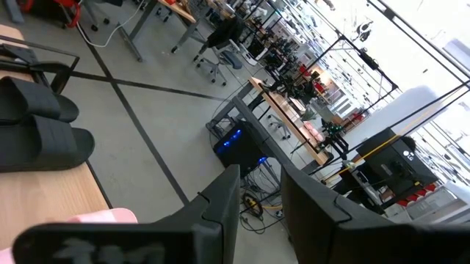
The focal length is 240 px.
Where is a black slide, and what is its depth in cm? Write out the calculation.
Location: (45, 146)
Edge pixels: (46, 118), (47, 170)
Size in pixels = sqrt((47 - 46)^2 + (170 - 118)^2) = 52 px
Actual size: about 9.7 cm
Distance from the camera = focal length * actual size / size in pixels = 240 * 9.7 / 52 = 44.8 cm
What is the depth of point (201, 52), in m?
4.182
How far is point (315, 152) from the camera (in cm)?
239.8
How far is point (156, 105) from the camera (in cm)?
251.1
